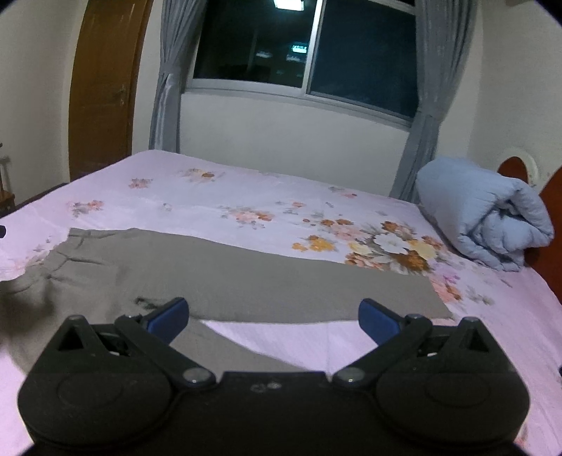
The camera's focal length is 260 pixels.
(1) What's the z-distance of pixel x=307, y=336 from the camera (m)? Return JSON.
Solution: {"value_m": 0.379}
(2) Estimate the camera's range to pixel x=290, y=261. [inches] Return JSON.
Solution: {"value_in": 21.7}
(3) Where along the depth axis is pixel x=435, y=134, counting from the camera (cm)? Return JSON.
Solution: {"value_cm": 135.1}
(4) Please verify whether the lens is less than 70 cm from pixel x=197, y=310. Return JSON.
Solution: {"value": true}
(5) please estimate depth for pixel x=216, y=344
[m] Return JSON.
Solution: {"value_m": 0.328}
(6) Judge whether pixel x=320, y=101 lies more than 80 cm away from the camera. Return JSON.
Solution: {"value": true}
